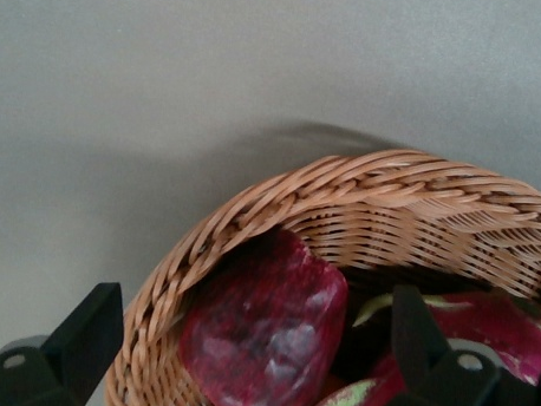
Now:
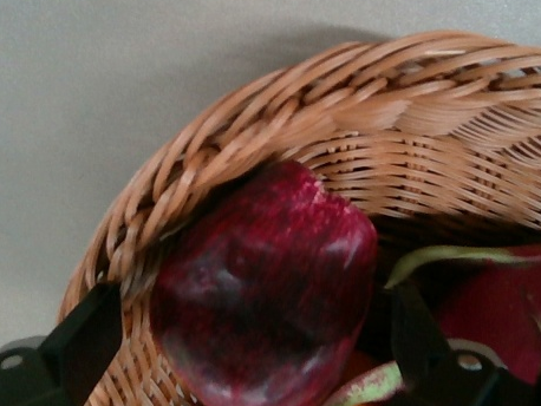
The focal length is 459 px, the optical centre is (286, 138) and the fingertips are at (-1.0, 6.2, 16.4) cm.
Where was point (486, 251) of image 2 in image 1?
[427, 298]
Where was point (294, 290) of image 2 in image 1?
[288, 328]
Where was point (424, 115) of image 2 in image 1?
[383, 199]
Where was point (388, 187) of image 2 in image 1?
[356, 245]
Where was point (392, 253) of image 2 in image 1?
[359, 296]
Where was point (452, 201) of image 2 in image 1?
[405, 256]
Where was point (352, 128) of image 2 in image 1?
[330, 203]
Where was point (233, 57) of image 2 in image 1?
[239, 144]
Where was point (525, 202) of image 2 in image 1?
[460, 257]
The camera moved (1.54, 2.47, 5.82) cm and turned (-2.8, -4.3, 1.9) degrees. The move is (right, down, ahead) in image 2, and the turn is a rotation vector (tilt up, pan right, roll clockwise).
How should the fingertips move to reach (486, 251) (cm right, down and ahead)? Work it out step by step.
Same point in image 1: (427, 298)
Lens distortion: small
Without the rotation = (427, 298) rotated by (2.8, 4.3, -1.9) degrees = (468, 272)
Parallax in y = 272 - 251 = 21 px
Pixels from centre = 272 - 138 = 134 px
Depth = (focal length * move down - pixels from centre * move ahead) / parallax = (459 * 2.47 - 134 * 5.82) / 21 = (1133.73 - 779.88) / 21 = 353.85 / 21 = 16.9 cm
Right of the camera = (x - centre x) * depth / focal length = (486 - 286) * 16.9 / 459 = 7.4 cm
Down from the camera = (y - centre y) * depth / focal length = (251 - 138) * 16.9 / 459 = 4.2 cm
Offset = (right, down, depth) - fingertips = (7.4, 4.2, 16.9) - (-1.0, 6.2, 16.4) = (8.4, -2.0, 0.5) cm
Between the fingers? no
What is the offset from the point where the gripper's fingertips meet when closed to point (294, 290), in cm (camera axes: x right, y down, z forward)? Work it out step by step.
Same point in image 1: (288, 328)
Lens distortion: small
Without the rotation = (288, 328) rotated by (2.8, 4.3, -1.9) degrees = (328, 302)
Parallax in x = 328 - 294 = 34 px
Pixels from centre = 328 - 286 = 42 px
Depth = (focal length * move right - pixels from centre * move ahead) / parallax = (459 * 1.54 - 42 * 5.82) / 34 = (706.86 - 244.44) / 34 = 462.42 / 34 = 13.6 cm
Right of the camera = (x - centre x) * depth / focal length = (294 - 286) * 13.6 / 459 = 0.2 cm
Down from the camera = (y - centre y) * depth / focal length = (290 - 138) * 13.6 / 459 = 4.5 cm
Offset = (right, down, depth) - fingertips = (0.2, 4.5, 13.6) - (-1.0, 6.2, 16.4) = (1.2, -1.7, -2.8) cm
Between the fingers? no
